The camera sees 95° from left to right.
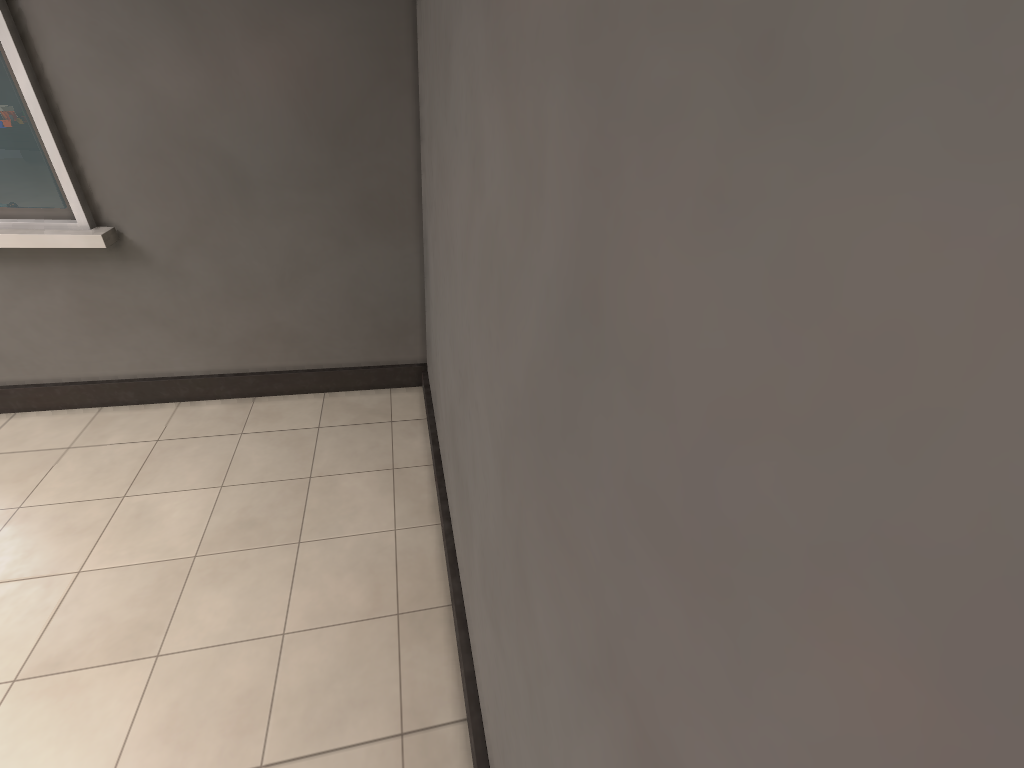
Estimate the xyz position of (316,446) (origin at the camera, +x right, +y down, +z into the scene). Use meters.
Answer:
(-0.872, 0.279, 2.080)

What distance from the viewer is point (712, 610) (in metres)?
0.23

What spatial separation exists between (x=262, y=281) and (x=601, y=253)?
2.14 meters

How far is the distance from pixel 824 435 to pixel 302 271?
226.1cm

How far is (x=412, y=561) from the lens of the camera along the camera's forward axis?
1.63 metres

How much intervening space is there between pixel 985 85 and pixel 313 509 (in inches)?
77.45

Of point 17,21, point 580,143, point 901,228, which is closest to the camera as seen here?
point 901,228

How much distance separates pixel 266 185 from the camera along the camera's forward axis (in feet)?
6.17

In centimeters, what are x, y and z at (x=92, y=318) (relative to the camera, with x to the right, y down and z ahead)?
(-180.3, -28.1, 200.3)

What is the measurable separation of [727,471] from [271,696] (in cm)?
150.7

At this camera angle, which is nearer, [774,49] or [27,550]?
[774,49]

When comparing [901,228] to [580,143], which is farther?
[580,143]

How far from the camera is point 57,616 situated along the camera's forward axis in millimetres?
1384

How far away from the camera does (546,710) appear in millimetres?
553

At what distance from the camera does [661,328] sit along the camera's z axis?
0.26m

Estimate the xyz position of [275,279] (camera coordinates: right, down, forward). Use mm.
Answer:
(-1059, -468, 2087)

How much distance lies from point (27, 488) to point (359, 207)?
1.67 metres

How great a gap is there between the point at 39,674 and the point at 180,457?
0.86 metres

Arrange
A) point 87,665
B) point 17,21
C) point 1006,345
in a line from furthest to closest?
point 17,21 → point 87,665 → point 1006,345

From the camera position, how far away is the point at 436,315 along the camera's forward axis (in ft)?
5.61

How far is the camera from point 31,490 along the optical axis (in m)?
1.76

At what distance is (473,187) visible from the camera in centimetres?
80.0

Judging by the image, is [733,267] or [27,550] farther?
[27,550]
